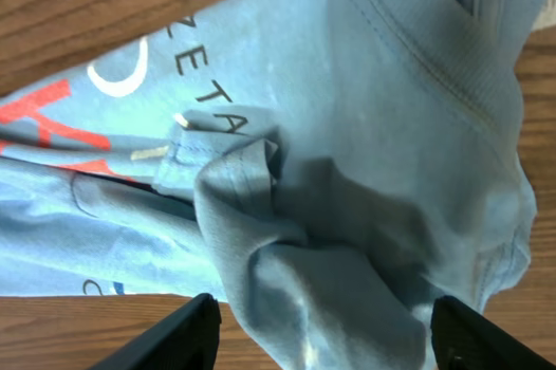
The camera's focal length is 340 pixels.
How far above or below the gripper's pointing line is the cloth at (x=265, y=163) in the wrist camera image, in cm?
Answer:
2 cm up
Must the end effector translate rightward to align with the cloth?
Answer:
Nope
What is the forward (approach-axis) distance from the jaw tips to the cloth, in cm?
Answer:
6 cm
